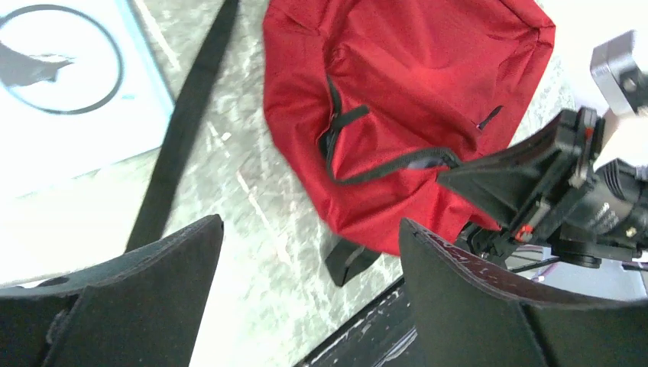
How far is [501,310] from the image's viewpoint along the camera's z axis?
64 mm

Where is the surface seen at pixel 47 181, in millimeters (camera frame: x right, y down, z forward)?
(-227, -3, 269)

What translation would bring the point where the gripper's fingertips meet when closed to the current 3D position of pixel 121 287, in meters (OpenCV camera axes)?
(-0.040, 0.006, -0.075)

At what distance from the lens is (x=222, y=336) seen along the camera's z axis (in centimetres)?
33.4

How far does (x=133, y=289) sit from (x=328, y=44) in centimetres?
32.7

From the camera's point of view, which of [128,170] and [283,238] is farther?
[283,238]

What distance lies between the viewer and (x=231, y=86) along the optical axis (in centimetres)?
34.1

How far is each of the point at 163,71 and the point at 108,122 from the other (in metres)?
0.071

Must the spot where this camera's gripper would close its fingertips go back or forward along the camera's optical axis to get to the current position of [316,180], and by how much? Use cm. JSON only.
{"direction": "forward", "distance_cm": 16.8}

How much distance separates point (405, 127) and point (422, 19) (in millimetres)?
121

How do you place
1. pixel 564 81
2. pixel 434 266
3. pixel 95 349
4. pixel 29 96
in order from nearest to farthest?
pixel 95 349
pixel 434 266
pixel 29 96
pixel 564 81

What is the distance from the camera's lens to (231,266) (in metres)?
0.339

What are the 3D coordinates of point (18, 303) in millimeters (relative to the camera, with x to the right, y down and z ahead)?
(-47, 18, 50)

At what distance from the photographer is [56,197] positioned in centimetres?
27.8

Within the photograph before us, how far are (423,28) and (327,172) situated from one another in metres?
0.203

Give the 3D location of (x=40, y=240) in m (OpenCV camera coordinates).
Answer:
(-0.237, 0.046, 0.273)

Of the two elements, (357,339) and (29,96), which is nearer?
(29,96)

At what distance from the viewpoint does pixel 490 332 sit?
68mm

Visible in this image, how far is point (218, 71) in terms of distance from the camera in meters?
0.335

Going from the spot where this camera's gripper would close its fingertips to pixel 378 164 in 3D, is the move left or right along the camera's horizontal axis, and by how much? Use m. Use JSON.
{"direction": "right", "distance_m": 0.057}

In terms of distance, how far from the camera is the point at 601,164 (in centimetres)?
22.4

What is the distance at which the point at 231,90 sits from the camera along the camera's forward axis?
34.1 cm

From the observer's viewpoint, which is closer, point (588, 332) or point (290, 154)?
point (588, 332)

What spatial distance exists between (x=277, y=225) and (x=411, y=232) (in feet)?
0.815

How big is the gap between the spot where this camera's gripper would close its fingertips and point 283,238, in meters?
0.220

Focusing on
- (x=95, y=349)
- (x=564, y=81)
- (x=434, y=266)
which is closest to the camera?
(x=95, y=349)

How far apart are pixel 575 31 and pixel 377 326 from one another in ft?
1.939
